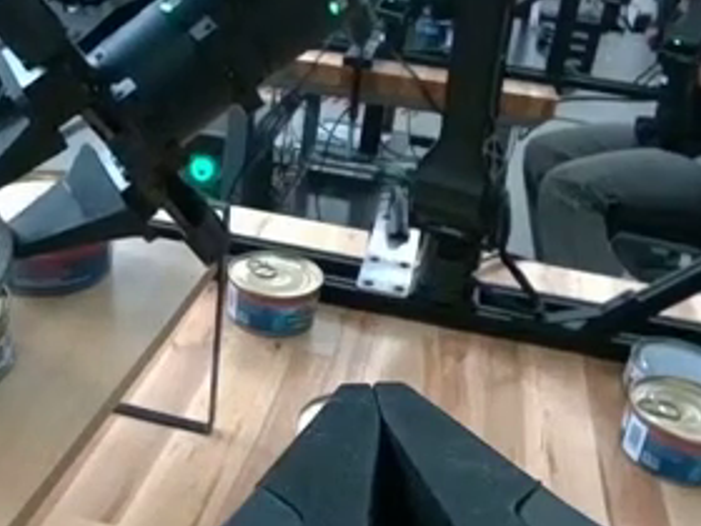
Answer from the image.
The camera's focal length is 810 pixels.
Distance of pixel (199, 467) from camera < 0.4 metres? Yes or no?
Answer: no
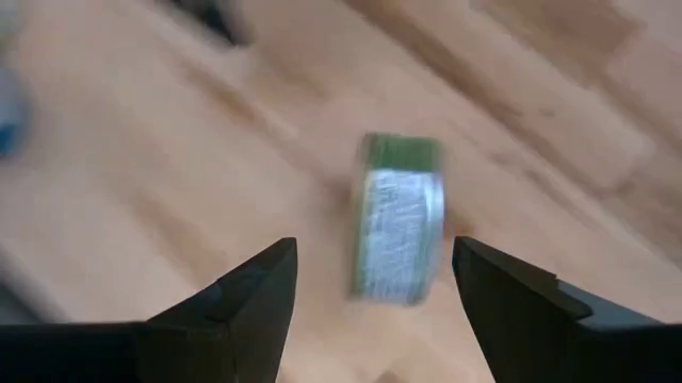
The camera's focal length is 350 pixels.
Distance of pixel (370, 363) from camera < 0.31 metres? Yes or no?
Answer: yes
